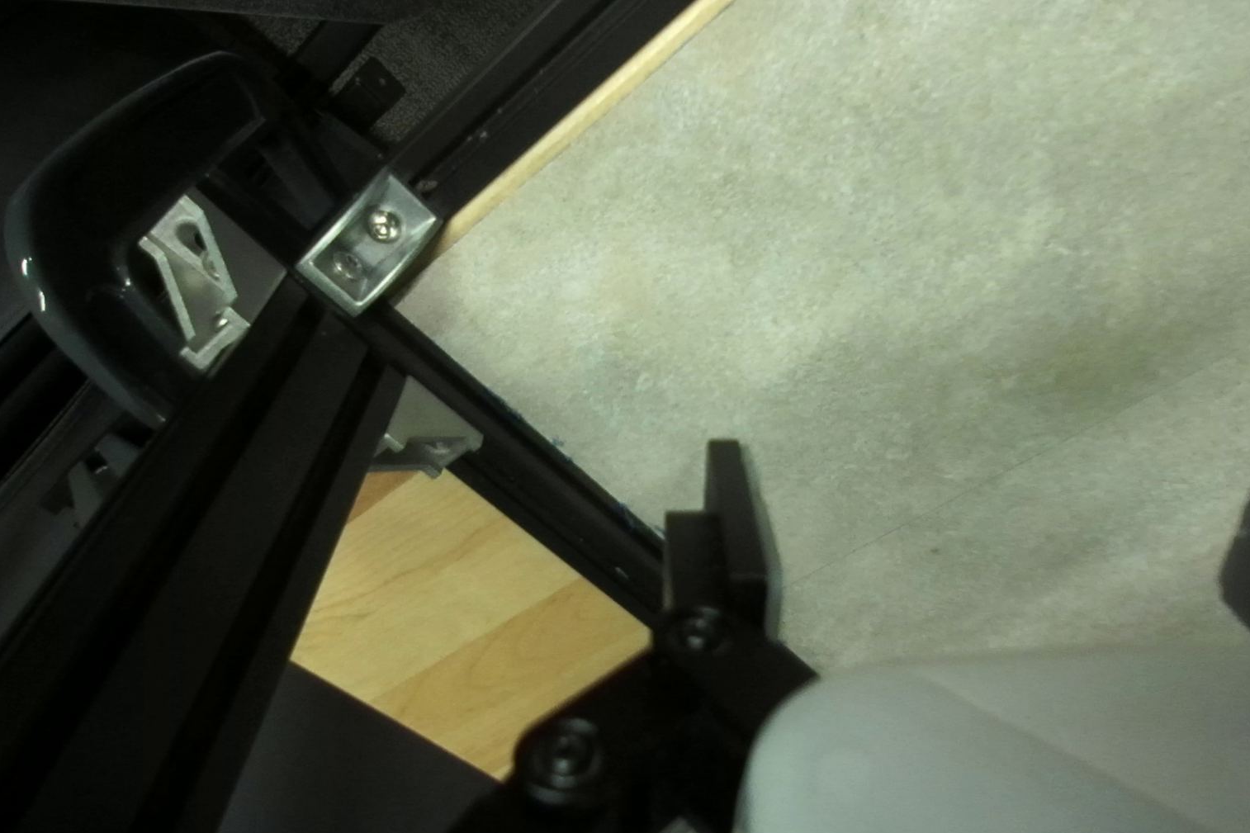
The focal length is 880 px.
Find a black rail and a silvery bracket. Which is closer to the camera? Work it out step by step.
Black rail: pixel (532, 462), depth ≈ 26.7 cm
Silvery bracket: pixel (369, 243), depth ≈ 22.9 cm
Comparison: 22.9 < 26.7
Closer to the camera: silvery bracket
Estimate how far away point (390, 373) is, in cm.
23.4
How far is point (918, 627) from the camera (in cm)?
33.5
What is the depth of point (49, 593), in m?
0.142
